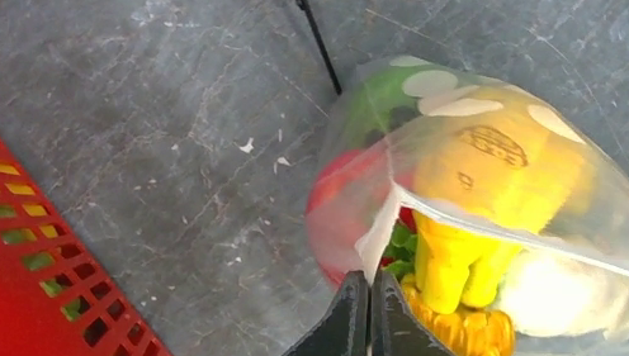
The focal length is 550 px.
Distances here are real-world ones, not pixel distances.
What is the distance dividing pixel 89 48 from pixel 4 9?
5.3 centimetres

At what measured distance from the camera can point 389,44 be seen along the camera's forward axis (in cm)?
37.6

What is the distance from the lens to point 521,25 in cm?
37.9

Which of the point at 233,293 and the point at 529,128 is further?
the point at 233,293

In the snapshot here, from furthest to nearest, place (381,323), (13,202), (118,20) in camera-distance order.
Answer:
(118,20), (13,202), (381,323)

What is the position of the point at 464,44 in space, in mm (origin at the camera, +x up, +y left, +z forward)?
(92, -105, 378)

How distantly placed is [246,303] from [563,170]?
9.60 inches

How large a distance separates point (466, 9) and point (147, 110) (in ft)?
0.734

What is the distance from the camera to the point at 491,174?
184 mm

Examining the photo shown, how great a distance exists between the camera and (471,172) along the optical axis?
0.599ft

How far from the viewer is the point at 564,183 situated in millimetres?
189

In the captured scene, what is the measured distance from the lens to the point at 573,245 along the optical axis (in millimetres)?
163

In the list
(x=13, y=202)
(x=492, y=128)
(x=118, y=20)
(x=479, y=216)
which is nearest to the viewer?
(x=479, y=216)

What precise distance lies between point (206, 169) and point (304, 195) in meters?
0.067

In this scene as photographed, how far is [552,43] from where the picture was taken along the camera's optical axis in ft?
1.247

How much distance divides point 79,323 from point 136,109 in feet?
0.492

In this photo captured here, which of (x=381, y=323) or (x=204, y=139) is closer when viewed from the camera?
(x=381, y=323)

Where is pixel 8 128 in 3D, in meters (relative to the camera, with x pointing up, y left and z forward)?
(0.030, 0.189, 0.367)

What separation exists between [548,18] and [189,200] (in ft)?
0.915

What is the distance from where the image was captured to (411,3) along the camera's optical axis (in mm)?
376

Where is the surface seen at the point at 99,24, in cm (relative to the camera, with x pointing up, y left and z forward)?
(9.6, 13.3, 36.8)

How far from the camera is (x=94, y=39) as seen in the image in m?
0.368

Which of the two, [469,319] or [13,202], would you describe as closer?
[469,319]
